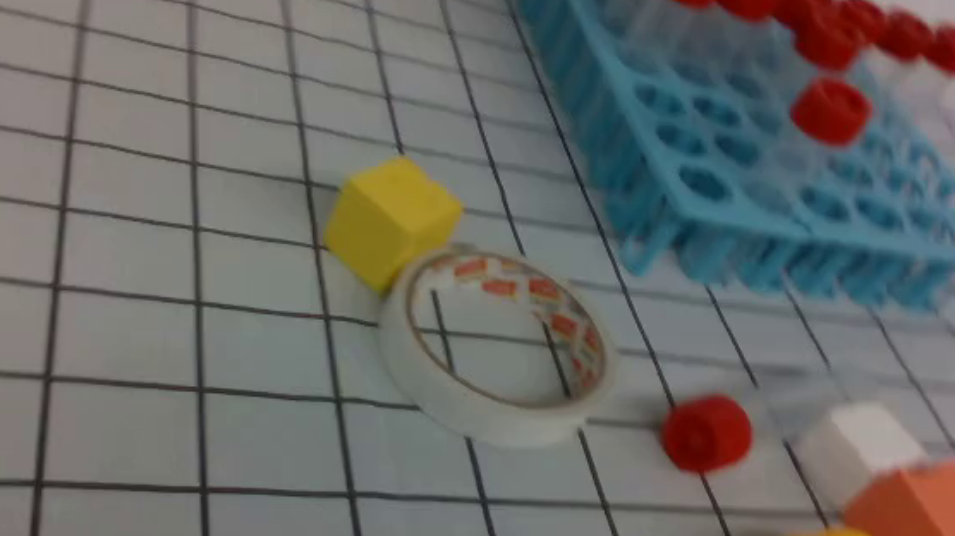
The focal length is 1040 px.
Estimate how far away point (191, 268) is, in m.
0.377
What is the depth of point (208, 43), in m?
0.478
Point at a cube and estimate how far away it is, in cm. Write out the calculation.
Location: (395, 213)
Edge pixels: (345, 262), (429, 178)
Size in pixels = sqrt((429 - 345)**2 + (262 - 178)**2) = 119 px
True size ~ 4.7 cm
Distance from the camera = focal length * true size / size in pixels = 1040 * 4.7 / 119 = 41.1 cm
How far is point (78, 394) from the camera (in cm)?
31.9
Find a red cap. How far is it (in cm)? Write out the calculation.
Location: (708, 432)
Edge pixels: (664, 448), (748, 420)
Size in pixels = sqrt((748 - 664)**2 + (448 - 420)**2) = 89 px
True size ~ 3.1 cm
Distance from the camera = focal length * true size / size in pixels = 1040 * 3.1 / 89 = 36.2 cm
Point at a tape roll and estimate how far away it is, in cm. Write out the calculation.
Location: (495, 420)
Edge pixels: (393, 288), (591, 406)
Size in pixels = sqrt((591 - 393)**2 + (406 - 288)**2) = 230 px
True size ~ 8.3 cm
Distance from the camera = focal length * true size / size in pixels = 1040 * 8.3 / 230 = 37.5 cm
